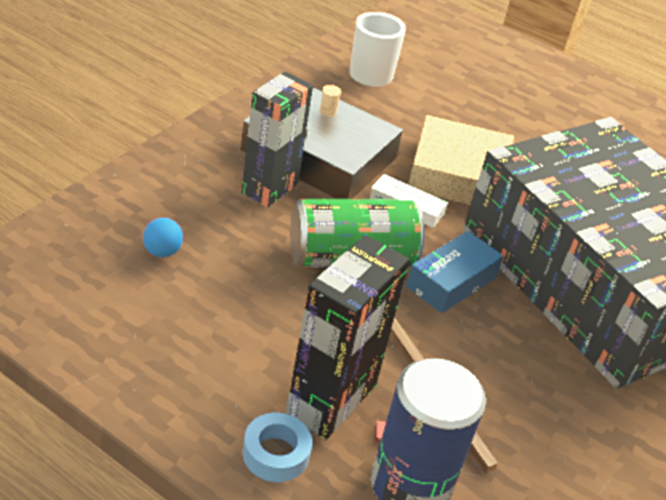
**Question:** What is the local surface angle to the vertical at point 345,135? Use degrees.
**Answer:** 90

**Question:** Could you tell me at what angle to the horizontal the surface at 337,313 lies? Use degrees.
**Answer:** 89

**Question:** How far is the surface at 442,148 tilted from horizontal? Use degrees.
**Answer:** 0

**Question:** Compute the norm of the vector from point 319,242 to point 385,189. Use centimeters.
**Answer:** 15

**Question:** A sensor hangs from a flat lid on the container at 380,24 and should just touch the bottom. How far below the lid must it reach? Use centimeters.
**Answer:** 6

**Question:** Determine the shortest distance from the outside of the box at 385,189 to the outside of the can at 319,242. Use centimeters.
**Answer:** 4

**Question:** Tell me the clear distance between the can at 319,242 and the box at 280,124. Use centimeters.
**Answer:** 5

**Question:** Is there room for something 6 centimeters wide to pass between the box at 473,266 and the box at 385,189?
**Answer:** No

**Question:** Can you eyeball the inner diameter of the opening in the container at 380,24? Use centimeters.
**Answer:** 5

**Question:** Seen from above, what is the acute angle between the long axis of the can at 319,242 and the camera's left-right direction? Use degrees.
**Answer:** 10

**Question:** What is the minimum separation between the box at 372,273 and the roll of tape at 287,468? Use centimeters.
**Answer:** 1

